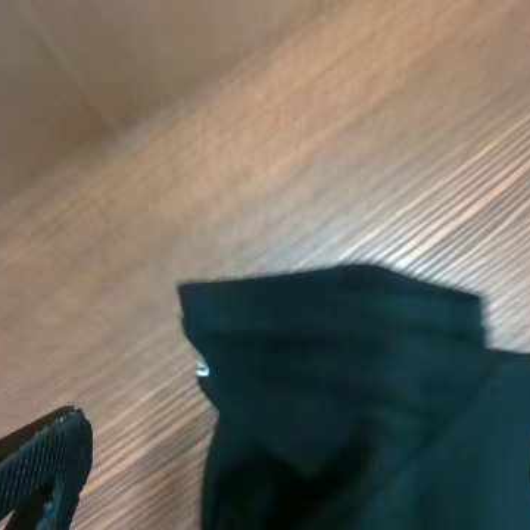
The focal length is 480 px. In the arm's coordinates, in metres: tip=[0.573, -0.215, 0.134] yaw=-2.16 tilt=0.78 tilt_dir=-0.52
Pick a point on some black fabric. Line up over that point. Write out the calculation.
Black fabric: pixel (380, 414)
Going straight down, the gripper lands at: (330, 429)
Gap right in the picture ≈ 0.023 m
Gap up in the picture ≈ 0.007 m
Picture right, in the arm's axes = (cos(yaw), sin(yaw)) = (cos(-2.16), sin(-2.16)) = (-0.556, -0.831)
Picture up, in the arm's axes = (-sin(yaw), cos(yaw)) = (0.831, -0.556)
Move = gap right × picture right + gap up × picture up = 0.023 × (-0.556, -0.831) + 0.007 × (0.831, -0.556) = (-0.007, -0.023) m
Goal = tip + move = (0.573, -0.215) + (-0.007, -0.023) = (0.566, -0.238) m
Distance to move = √((-0.007)² + (-0.023)²) = 0.024 m
Lined up before the move (within 0.02 m)? 0.024 ≥ 0.02, so no
